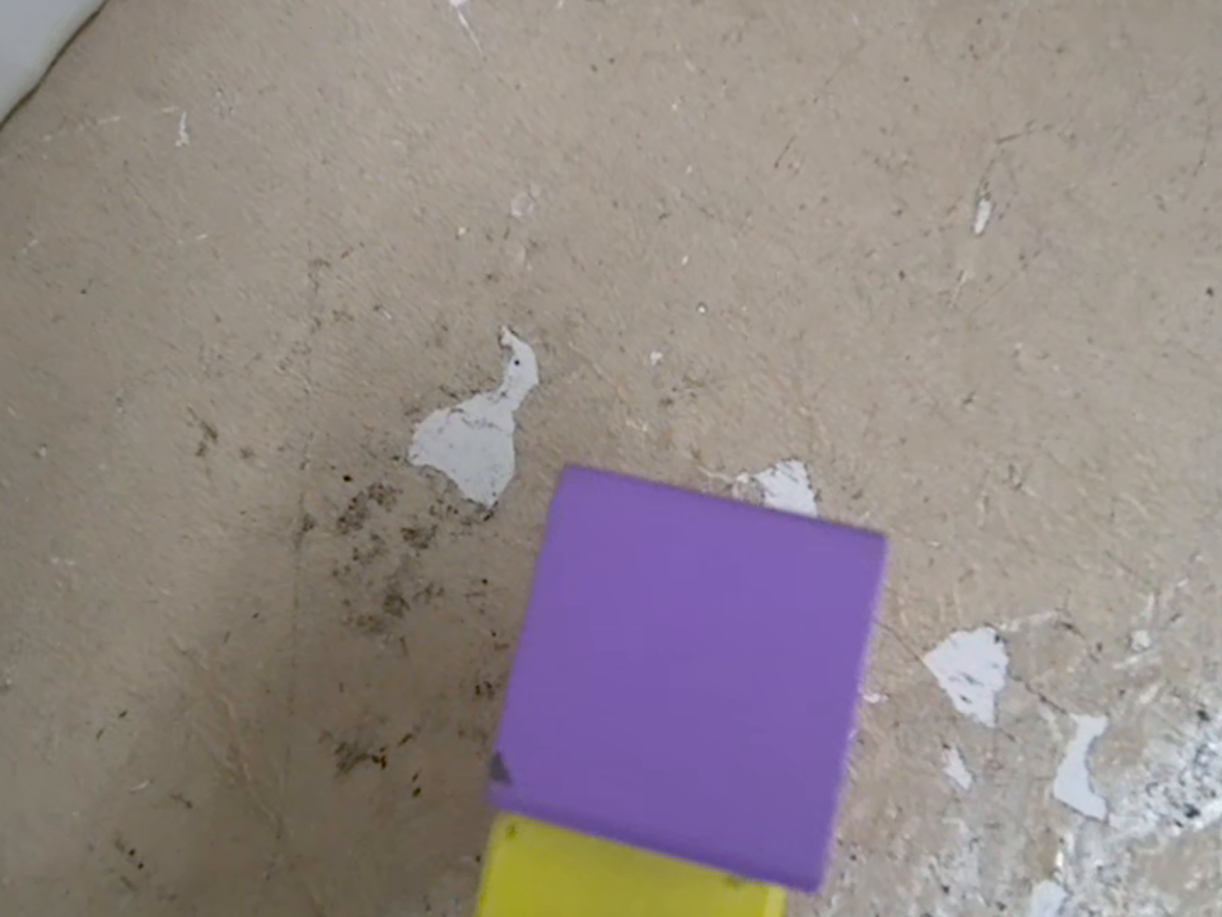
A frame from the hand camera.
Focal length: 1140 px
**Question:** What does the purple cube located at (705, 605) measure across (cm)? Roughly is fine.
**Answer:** 3

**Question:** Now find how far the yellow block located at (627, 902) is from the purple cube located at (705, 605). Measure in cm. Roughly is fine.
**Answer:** 3

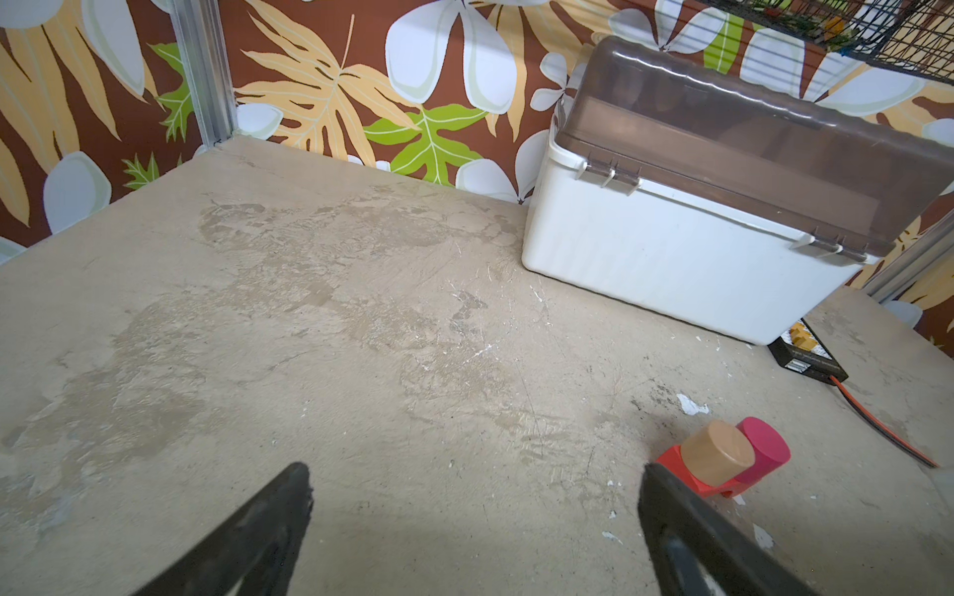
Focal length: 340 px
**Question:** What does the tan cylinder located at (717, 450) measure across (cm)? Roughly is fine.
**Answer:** 4

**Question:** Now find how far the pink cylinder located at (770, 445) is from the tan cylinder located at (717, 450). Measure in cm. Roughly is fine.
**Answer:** 4

